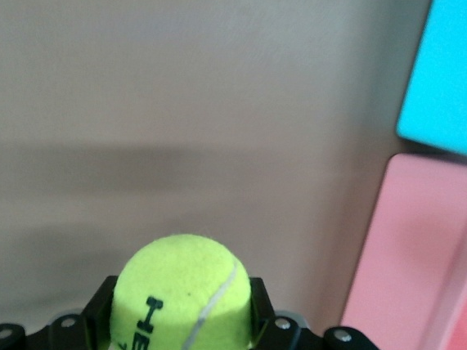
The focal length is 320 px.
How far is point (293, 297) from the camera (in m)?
0.306
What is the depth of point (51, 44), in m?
0.156
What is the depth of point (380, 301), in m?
0.331
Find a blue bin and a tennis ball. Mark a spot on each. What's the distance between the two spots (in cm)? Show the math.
Blue bin: at (442, 69), depth ~ 27.4 cm
Tennis ball: at (181, 302), depth ~ 11.6 cm
Offset across the image ~ 25.7 cm
Depth offset = 27.4 - 11.6 = 15.8 cm
Distance = sqrt(offset across the image**2 + depth offset**2) = sqrt(25.7**2 + 15.8**2) = 30.2 cm
